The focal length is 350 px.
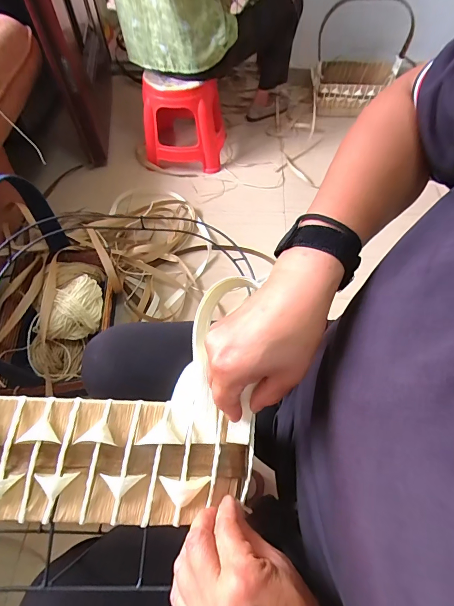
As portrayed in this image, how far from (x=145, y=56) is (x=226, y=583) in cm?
138.1

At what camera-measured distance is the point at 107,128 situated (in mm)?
1487

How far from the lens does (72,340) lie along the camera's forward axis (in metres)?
0.875

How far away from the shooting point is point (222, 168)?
1.375 metres

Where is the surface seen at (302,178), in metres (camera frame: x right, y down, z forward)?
(0.286, -0.469, 1.312)

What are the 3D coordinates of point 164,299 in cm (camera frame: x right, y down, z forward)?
(-19.3, -1.1, 108.0)

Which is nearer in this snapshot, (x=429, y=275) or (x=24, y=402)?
(x=429, y=275)

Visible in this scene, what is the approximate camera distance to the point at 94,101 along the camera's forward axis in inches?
53.21

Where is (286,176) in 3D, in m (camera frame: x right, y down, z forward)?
(0.228, -0.483, 1.322)

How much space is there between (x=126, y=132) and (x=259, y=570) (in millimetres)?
1651

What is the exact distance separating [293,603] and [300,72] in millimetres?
1864

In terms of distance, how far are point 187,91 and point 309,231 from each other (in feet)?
3.717

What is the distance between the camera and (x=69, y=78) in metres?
1.133

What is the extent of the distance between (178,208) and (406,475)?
115.4cm

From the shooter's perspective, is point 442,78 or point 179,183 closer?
point 442,78

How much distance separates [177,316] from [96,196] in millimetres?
707

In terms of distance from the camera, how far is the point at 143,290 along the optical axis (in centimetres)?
108.7

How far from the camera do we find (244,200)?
1.269 meters

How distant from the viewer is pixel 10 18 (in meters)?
1.061

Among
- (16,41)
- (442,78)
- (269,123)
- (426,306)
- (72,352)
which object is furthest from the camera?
(269,123)

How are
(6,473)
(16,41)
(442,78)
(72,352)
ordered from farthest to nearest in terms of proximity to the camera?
(16,41), (72,352), (6,473), (442,78)

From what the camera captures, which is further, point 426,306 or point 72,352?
point 72,352

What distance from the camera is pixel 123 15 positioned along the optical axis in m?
1.063
